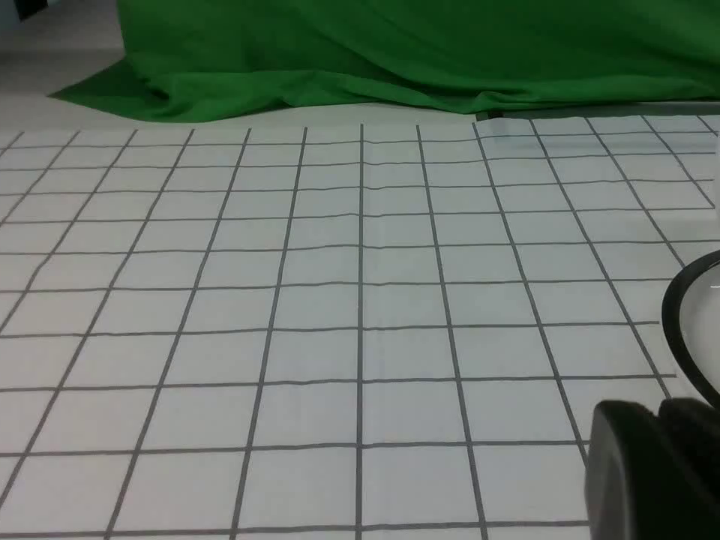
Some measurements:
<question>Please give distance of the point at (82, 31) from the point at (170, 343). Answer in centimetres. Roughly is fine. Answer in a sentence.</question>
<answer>The distance is about 61 cm.</answer>
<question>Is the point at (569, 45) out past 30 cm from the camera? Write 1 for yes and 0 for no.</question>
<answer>1</answer>
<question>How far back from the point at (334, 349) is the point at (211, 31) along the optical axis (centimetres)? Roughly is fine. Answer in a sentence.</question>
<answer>I'd say 26 cm.</answer>
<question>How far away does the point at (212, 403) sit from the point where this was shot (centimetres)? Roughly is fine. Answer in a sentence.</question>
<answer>I'd estimate 32 cm.</answer>
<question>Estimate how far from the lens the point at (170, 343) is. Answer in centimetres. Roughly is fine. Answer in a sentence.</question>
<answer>It's 35 cm away.</answer>
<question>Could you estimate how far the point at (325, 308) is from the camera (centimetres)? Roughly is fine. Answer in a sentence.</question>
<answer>That's 37 cm.</answer>
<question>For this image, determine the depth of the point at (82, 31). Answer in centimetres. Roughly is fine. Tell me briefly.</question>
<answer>Estimated at 82 cm.</answer>
